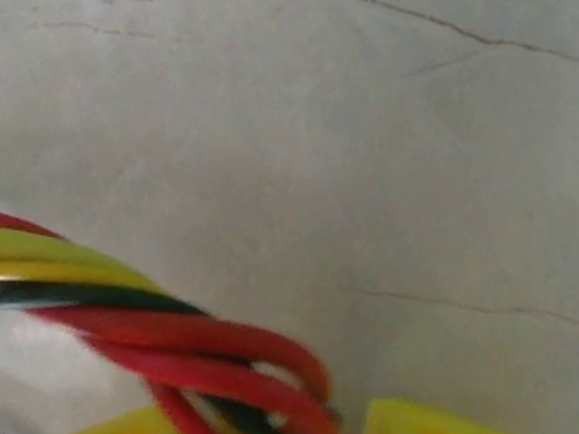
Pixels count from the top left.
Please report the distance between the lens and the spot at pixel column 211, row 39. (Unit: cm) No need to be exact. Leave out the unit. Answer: 9
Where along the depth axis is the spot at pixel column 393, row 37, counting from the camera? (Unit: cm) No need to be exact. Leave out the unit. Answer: 8
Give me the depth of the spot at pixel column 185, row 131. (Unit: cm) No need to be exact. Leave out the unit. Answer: 9
